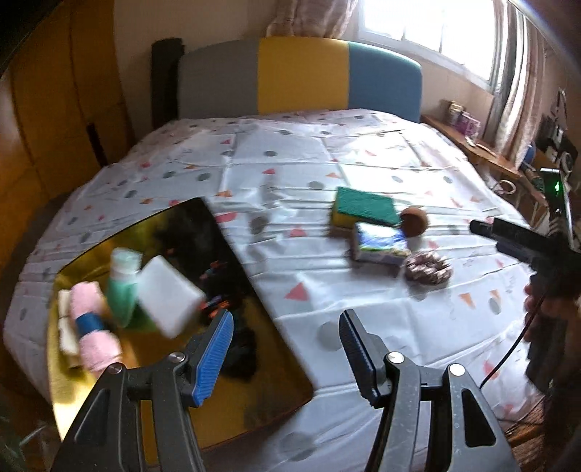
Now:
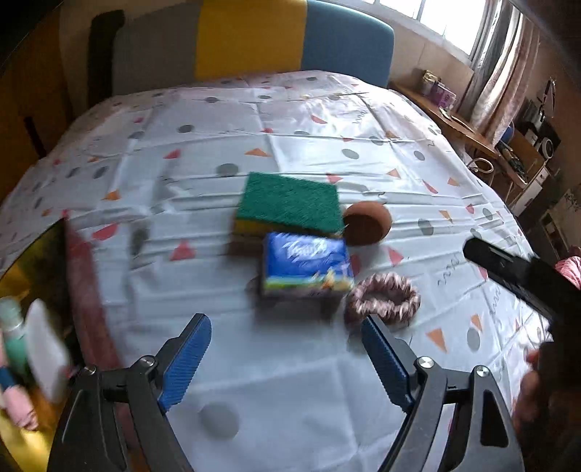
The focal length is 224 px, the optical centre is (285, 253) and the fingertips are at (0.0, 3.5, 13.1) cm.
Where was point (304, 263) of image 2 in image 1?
[380, 238]
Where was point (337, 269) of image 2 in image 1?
[399, 244]
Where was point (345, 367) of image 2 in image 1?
[409, 306]
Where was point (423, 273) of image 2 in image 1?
[453, 258]
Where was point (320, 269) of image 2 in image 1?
[390, 242]
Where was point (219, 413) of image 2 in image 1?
[331, 330]
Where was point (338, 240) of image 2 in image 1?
[398, 229]
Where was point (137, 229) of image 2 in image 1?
[258, 217]
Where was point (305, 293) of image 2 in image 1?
[381, 256]
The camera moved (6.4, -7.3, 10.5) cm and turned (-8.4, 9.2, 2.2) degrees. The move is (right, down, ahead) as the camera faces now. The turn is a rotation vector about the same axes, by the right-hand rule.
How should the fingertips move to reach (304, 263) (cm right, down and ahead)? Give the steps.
Match in image 1: (380, 238)
Lens distortion: small
Corrected for the turn = (380, 238) rotated by (8.4, -9.2, -2.2) degrees = (340, 203)
Disparity in y = 203 - 263 = -60 px
Pixels from centre = 203 - 253 = -50 px
Depth = (focal length * move down - pixels from centre * move ahead) / disparity = (224 * (-7.3) - (-50) * 10.5) / (-60) = (-1635.2 - (-525)) / (-60) = -1110.2 / (-60) = 18.5 cm
Right of the camera = (x - centre x) * depth / focal length = (304 - 285) * 18.5 / 224 = 1.6 cm
Down from the camera = (y - centre y) * depth / focal length = (263 - 253) * 18.5 / 224 = 0.8 cm
Offset = (right, down, depth) - fingertips = (1.6, 0.8, 18.5) - (0.0, 3.5, 13.1) = (1.6, -2.7, 5.4) cm
Is that point where the fingertips would close? no
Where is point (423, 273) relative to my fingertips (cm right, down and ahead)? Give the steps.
Match in image 1: (453, 258)
Lens distortion: too large to triangulate
Estimated depth ≈ 23.0 cm
Right of the camera ≈ 16.6 cm
Down from the camera ≈ 2.4 cm
Offset = (right, down, depth) - fingertips = (16.6, 2.4, 23.0) - (0.0, 3.5, 13.1) = (16.6, -1.1, 9.9) cm
Is that point where the fingertips would close? no
